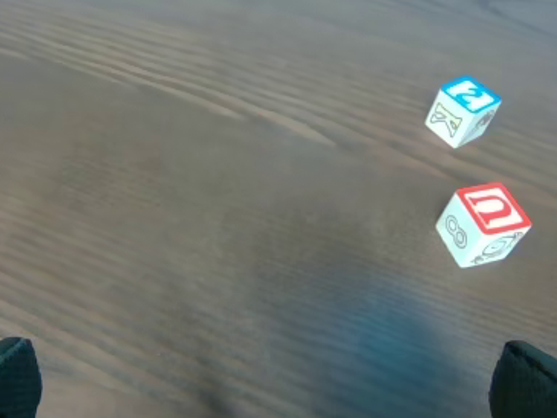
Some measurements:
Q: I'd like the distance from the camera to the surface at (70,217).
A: 25.7 centimetres.
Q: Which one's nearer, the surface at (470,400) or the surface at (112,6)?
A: The surface at (470,400).
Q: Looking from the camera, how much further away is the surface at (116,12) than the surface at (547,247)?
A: 9.8 centimetres.
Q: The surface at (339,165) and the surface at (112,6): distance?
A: 23.2 centimetres.
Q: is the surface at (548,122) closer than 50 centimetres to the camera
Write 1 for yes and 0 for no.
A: 1
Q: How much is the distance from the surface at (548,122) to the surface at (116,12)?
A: 33.6 centimetres.
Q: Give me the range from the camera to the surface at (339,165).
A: 30.5 centimetres.
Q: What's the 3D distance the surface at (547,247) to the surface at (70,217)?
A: 26.2 centimetres.
